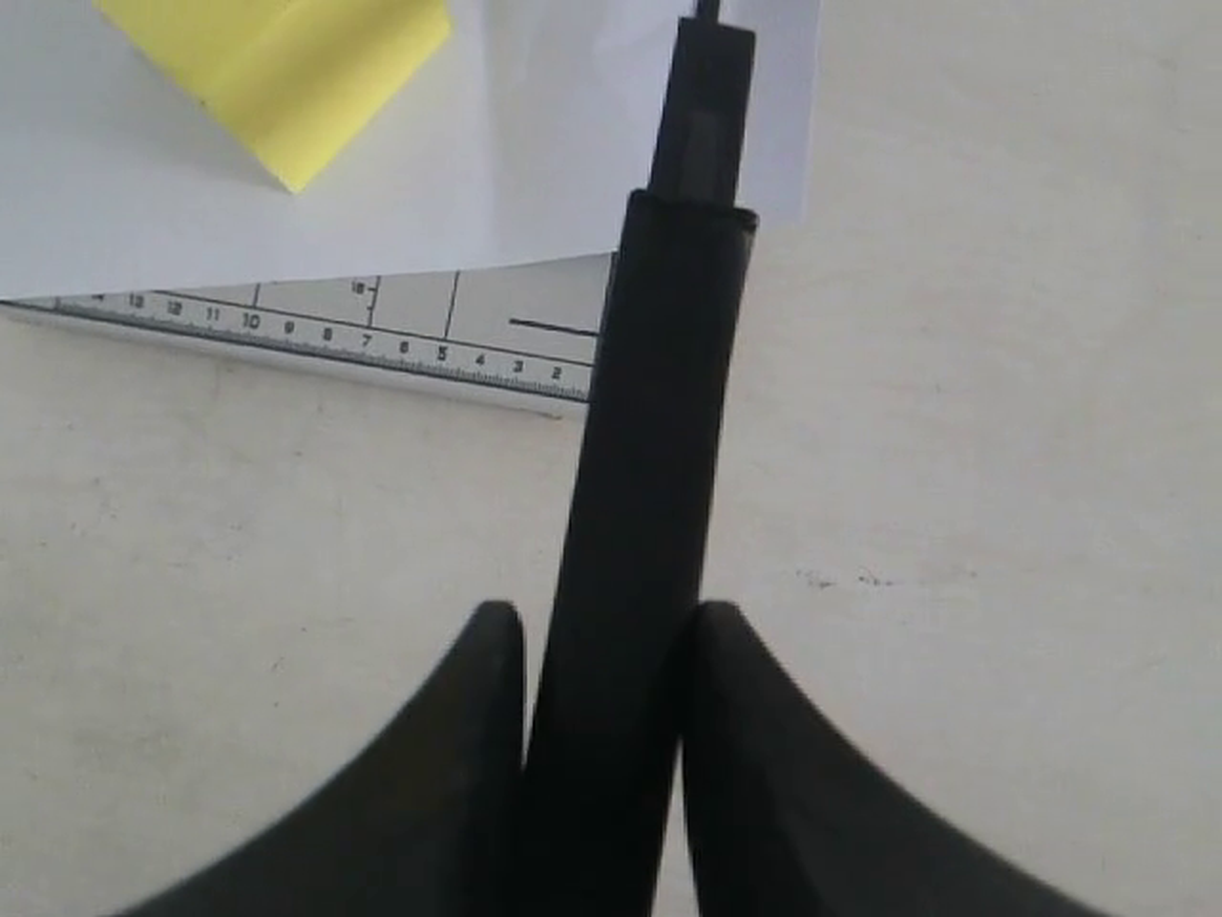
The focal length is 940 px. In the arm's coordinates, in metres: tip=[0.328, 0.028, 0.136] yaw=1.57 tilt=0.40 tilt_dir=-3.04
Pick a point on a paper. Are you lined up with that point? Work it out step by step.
Paper: pixel (506, 157)
Spot straight below the gripper: (602, 674)
Gap right in the image ≈ -0.029 m
Gap up in the image ≈ 0.107 m
Image right, in the arm's axes = (cos(yaw), sin(yaw)) = (cos(1.57), sin(1.57)) = (0.001, 1.000)
Image up, in the arm's axes = (-sin(yaw), cos(yaw)) = (-1.000, 0.001)
Move = gap right * image right + gap up * image up = -0.029 * (0.001, 1.000) + 0.107 * (-1.000, 0.001) = (-0.107, -0.029) m
Goal = tip + move = (0.328, 0.028) + (-0.107, -0.029) = (0.221, -0.001) m
Length of the move = sqrt((-0.107)^2 + (-0.029)^2) = 0.111 m
Lined up (within 0.02 m)? 0.111 >= 0.02, so no
